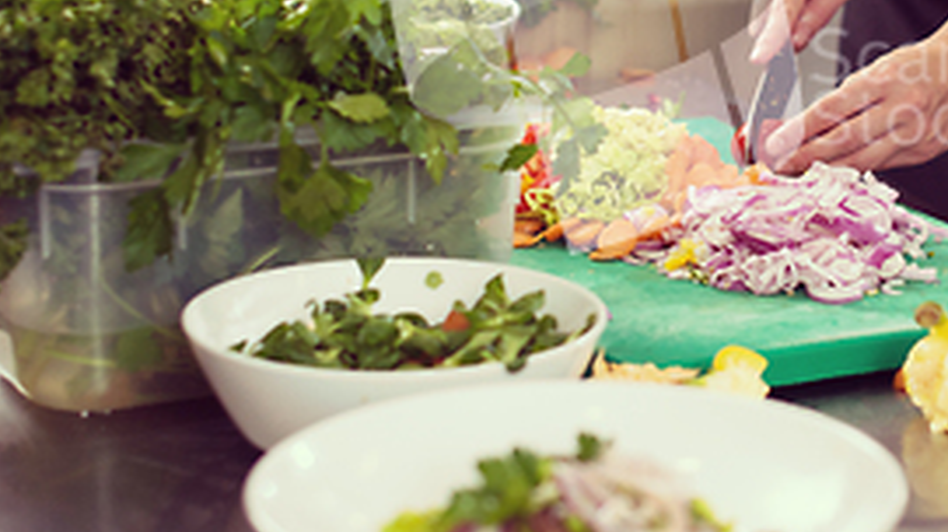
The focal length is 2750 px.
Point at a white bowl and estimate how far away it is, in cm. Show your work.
Position in the image: (351, 390)
Opposite edges: (194, 355), (606, 313)
Apparent size = sqrt((606 - 194)**2 + (355 - 313)**2) = 414 px
Actual size ~ 20.1 cm
Distance from the camera = focal length * actual size / apparent size = 2750 * 20.1 / 414 = 133.5 cm
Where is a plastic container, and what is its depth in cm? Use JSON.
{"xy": [225, 239], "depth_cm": 140.8}
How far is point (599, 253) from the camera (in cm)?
161.1
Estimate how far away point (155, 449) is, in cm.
137.7
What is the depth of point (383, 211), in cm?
145.0
